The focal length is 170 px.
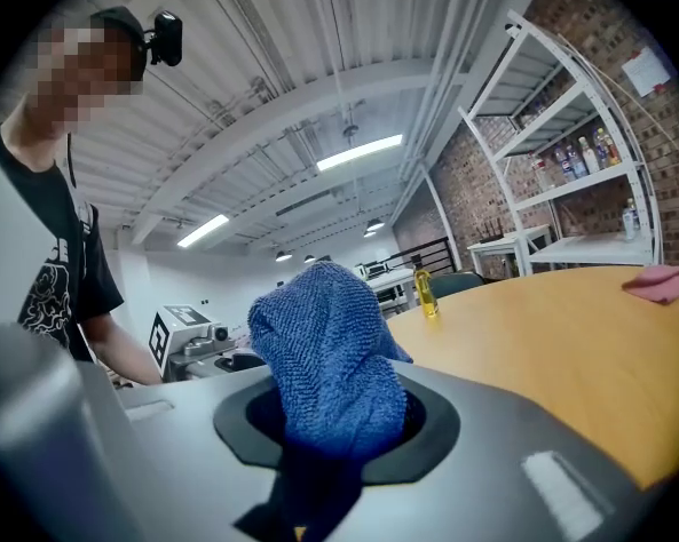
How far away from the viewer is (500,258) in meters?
1.932

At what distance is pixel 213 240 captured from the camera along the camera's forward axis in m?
3.728

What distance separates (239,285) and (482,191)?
588.4cm

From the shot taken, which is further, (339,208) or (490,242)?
(339,208)

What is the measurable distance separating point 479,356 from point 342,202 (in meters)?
4.997

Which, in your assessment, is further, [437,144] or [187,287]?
[187,287]

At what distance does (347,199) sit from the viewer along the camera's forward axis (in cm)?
467.1

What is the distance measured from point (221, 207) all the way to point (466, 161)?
438.8cm

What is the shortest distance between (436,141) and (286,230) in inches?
175.39

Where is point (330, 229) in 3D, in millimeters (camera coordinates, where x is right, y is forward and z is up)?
(-283, 5209, 1284)

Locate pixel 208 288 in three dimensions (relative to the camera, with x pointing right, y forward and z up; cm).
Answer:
(-331.5, 378.3, -44.5)

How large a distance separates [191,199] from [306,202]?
2.268 m

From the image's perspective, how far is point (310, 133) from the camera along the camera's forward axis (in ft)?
6.869

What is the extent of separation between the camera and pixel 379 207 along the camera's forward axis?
15.891 feet

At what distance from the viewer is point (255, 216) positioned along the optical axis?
3.528m

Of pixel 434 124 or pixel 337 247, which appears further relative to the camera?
pixel 337 247

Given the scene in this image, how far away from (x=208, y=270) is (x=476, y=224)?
587.4 cm

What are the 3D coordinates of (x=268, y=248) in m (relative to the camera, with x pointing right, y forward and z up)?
(-2.446, 5.693, 0.772)

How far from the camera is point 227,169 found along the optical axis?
84.01 inches

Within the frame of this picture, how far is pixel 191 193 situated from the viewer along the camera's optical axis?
2206 millimetres

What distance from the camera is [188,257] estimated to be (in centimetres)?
343.0

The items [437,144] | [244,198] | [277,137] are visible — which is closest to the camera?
[277,137]

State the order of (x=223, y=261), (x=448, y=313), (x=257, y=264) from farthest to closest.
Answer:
(x=257, y=264), (x=223, y=261), (x=448, y=313)
